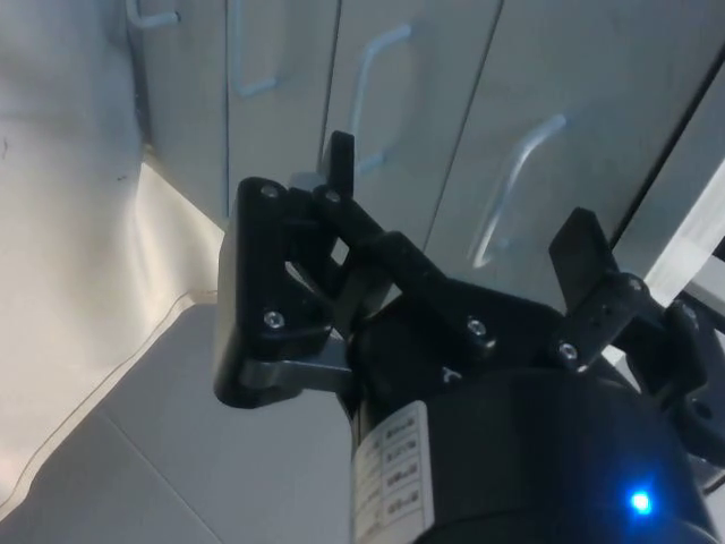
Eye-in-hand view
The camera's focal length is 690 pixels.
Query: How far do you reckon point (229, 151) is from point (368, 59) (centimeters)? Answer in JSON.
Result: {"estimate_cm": 15}
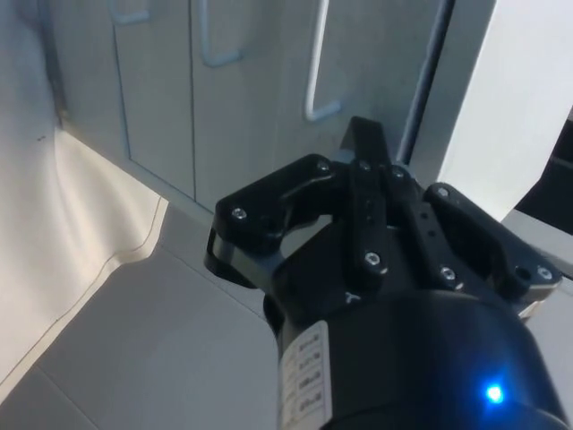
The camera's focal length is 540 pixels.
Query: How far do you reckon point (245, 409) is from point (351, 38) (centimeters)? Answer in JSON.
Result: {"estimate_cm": 105}
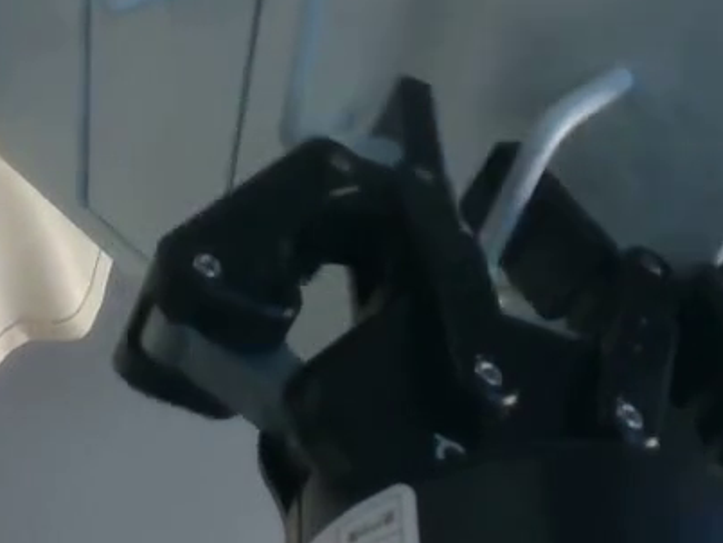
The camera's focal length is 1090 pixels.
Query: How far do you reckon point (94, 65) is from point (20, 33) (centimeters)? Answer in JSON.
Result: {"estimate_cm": 4}
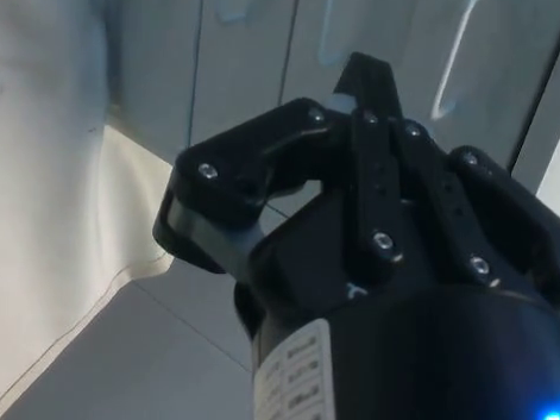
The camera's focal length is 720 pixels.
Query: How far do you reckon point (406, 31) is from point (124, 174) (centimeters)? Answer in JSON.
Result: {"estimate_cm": 33}
